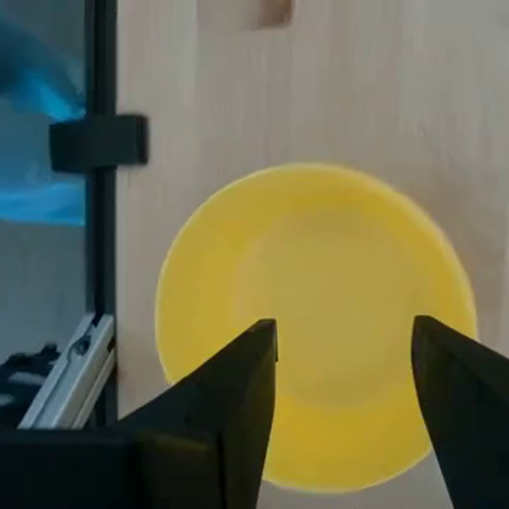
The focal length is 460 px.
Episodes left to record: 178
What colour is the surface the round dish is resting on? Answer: The surface is a pale, light brown wood colour.
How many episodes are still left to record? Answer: There are 178 episodes left to record.
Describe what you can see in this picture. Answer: Two dark gripper fingers are over a round yellow dish on a pale wooden surface, with a black rail, a metal bar and something blue off to the left.
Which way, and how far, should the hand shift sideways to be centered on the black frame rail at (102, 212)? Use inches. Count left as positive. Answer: 4.3
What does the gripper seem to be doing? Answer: It seems to be reaching toward a round dish on the table, perhaps to pick it up or put something in it.
